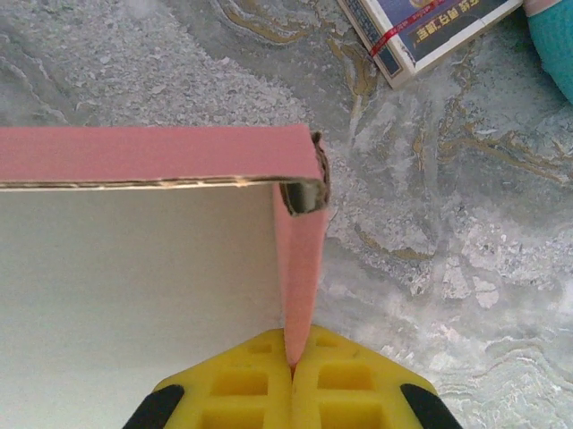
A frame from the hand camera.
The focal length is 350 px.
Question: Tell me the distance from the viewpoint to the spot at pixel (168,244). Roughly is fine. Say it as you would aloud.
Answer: One hundred eight millimetres.

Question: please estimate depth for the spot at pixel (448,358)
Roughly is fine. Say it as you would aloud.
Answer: One hundred sixty-three millimetres.

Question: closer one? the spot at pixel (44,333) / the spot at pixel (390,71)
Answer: The spot at pixel (44,333).

